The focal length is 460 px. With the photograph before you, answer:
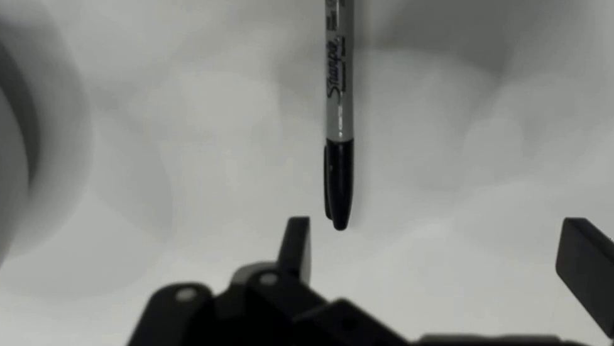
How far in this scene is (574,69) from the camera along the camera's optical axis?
7.93 inches

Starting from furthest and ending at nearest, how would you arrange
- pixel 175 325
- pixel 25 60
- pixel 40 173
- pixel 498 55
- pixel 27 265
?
pixel 27 265, pixel 40 173, pixel 25 60, pixel 498 55, pixel 175 325

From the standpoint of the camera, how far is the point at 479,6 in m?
0.194

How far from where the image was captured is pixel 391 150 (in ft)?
0.746

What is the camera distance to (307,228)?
149 millimetres

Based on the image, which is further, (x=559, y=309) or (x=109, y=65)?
(x=559, y=309)

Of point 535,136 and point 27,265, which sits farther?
point 27,265

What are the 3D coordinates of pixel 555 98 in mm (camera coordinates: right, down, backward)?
(117, -35, -208)

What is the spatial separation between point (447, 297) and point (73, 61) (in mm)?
233

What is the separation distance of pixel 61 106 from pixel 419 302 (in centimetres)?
21.9

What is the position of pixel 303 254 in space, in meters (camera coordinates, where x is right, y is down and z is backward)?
(-0.001, 0.023, -0.133)

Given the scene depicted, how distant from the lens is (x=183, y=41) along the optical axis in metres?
0.213

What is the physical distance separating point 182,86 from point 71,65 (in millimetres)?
50

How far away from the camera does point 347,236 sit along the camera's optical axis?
0.835 feet

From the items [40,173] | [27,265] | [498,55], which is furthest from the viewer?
[27,265]

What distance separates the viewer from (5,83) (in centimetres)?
23.0

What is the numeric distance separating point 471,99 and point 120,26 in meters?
0.162

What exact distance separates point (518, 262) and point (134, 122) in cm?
21.8

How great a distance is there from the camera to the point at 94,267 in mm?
277

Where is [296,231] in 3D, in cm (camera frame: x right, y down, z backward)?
(-0.3, 1.8, -14.4)

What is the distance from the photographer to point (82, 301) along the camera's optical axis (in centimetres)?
29.0

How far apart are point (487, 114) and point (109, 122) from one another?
18.4 cm

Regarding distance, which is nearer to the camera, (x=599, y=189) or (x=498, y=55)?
(x=498, y=55)
